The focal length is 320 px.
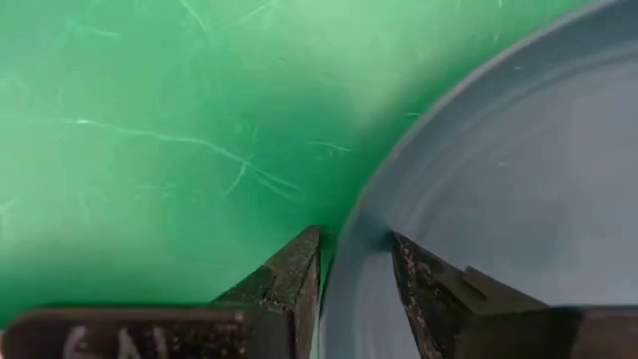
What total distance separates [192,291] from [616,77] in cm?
15.3

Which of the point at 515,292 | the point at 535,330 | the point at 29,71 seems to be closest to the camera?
the point at 535,330

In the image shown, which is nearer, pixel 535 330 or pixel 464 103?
pixel 535 330

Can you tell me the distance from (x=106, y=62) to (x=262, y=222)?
6.7 cm

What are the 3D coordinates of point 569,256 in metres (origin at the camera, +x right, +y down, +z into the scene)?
(0.086, 0.026, 0.111)

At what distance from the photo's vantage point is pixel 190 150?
100 millimetres

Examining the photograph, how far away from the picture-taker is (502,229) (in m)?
0.108

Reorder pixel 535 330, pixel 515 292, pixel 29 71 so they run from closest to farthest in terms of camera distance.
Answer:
pixel 535 330, pixel 515 292, pixel 29 71

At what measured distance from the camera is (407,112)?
0.331ft

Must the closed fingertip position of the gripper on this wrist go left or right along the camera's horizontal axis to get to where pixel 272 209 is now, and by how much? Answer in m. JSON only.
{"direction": "left", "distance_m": 0.026}

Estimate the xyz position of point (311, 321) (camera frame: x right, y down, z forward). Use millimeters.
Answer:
(-2, 37, 85)

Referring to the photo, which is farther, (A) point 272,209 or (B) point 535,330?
(A) point 272,209

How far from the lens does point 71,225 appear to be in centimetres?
10.4

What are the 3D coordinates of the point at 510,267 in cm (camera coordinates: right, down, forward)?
(6.6, 3.0, 11.1)

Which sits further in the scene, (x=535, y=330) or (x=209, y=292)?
(x=209, y=292)

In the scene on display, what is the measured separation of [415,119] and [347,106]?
0.072 feet

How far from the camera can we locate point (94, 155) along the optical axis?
0.326 ft

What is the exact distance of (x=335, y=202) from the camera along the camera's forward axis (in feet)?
0.349

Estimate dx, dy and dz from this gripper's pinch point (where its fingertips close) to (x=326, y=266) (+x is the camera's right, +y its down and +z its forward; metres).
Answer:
(-0.009, 0.011, 0.002)

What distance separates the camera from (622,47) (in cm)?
9.7

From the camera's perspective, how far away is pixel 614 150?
10.4 cm

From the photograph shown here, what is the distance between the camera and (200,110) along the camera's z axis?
0.321 ft

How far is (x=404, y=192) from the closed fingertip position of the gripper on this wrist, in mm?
22

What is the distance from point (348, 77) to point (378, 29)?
1.6 centimetres

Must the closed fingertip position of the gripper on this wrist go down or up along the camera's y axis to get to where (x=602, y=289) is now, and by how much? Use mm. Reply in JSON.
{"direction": "down", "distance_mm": 20}

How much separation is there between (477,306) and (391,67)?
7.0 cm

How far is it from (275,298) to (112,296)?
0.082 m
